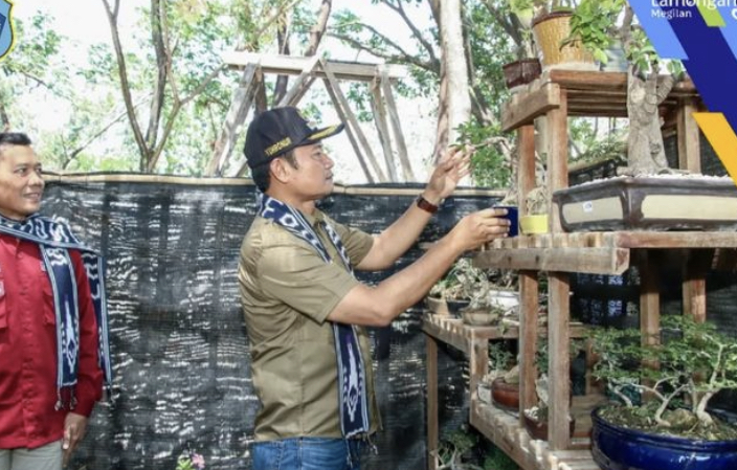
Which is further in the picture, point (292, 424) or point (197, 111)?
point (197, 111)

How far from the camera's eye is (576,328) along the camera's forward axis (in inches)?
93.4

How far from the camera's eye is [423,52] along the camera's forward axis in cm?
992

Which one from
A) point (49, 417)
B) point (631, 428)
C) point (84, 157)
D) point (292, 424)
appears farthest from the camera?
point (84, 157)

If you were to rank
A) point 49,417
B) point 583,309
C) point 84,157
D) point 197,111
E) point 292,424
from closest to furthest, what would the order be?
point 292,424, point 49,417, point 583,309, point 197,111, point 84,157

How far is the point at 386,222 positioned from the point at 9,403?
1809mm

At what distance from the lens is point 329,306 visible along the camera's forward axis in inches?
67.2

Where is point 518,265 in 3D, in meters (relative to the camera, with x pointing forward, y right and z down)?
(1.91, 0.45, 0.09)

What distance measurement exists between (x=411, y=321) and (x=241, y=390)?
91 centimetres

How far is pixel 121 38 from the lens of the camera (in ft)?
27.7

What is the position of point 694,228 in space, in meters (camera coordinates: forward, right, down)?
(1.49, 0.76, -0.01)

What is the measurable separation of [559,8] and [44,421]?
84.3 inches

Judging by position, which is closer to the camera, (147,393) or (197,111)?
(147,393)

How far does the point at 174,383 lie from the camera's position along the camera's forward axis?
2943 mm

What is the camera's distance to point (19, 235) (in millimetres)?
2160

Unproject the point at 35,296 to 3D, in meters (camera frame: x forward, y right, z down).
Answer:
(2.15, -1.16, 0.21)

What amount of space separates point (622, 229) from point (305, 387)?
0.96 m

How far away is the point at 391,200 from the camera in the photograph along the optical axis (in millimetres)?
3183

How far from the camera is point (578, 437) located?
1840 millimetres

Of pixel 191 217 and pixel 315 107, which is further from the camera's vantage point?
pixel 315 107

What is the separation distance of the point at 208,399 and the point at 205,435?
0.18m

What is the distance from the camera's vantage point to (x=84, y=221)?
2.88 m

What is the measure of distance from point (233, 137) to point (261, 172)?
14.2 ft
